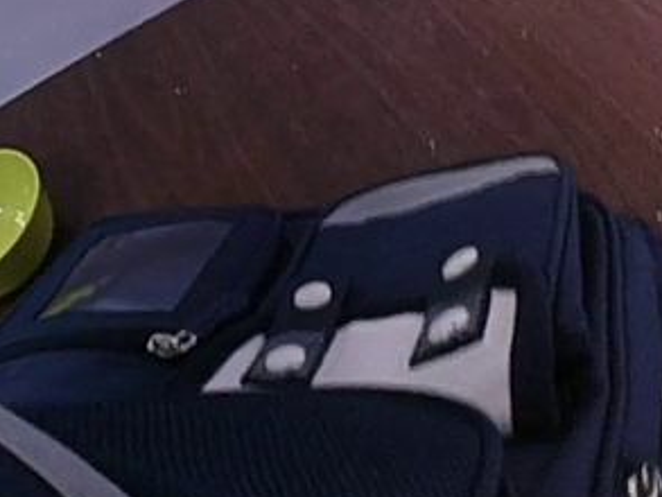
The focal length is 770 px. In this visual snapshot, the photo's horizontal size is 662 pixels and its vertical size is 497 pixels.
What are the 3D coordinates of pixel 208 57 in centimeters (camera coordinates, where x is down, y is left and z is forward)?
(-14.5, 9.1, 56.6)

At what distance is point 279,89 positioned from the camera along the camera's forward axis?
52.4 cm

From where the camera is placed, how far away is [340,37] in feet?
1.76

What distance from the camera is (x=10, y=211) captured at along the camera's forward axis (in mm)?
493

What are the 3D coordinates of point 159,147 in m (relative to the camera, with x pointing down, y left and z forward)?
(-0.070, 0.120, 0.523)

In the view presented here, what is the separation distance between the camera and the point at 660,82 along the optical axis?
0.44 m

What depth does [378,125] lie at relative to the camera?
0.48 meters

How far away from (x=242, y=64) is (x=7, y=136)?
20.5 centimetres

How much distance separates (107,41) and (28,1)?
83 mm

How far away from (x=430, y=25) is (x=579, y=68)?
11.3cm

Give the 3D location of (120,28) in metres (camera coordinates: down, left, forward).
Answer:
(-0.203, 0.190, 0.666)

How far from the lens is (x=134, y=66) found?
58.6 centimetres

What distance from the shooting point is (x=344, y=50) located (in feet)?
1.74

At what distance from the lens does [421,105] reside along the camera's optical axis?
482 millimetres

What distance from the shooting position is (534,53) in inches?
18.97
